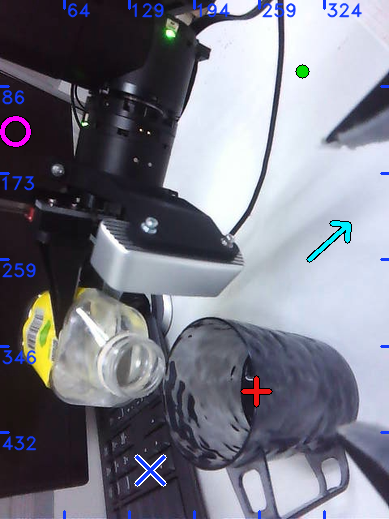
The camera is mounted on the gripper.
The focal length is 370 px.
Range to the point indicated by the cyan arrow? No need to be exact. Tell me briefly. 26 cm.
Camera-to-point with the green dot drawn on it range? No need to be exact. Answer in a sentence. The camera is 34 cm from the point with the green dot drawn on it.
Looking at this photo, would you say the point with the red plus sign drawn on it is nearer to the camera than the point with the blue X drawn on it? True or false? true
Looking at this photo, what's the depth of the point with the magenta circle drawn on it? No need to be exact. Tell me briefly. 48 cm, roughly.
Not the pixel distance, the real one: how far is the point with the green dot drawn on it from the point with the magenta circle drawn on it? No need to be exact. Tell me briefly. Straight line: 36 cm.
